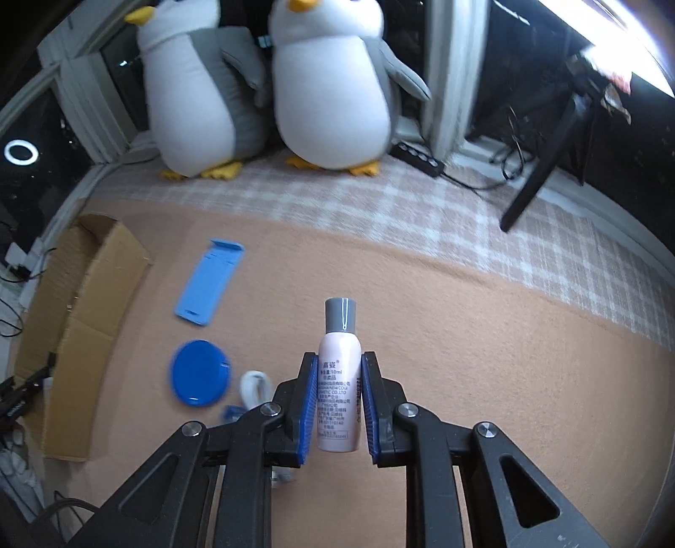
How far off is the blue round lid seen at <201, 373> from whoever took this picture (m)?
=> Somewhere near 0.157 metres.
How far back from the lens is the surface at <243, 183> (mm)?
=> It's about 265 millimetres away.
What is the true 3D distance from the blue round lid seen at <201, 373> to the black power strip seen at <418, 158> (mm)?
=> Approximately 288 millimetres.
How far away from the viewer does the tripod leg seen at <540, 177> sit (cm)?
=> That's 16.0 centimetres.
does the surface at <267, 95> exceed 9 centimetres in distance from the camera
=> yes
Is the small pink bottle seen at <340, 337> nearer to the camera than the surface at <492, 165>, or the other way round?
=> The small pink bottle seen at <340, 337> is nearer the lens.
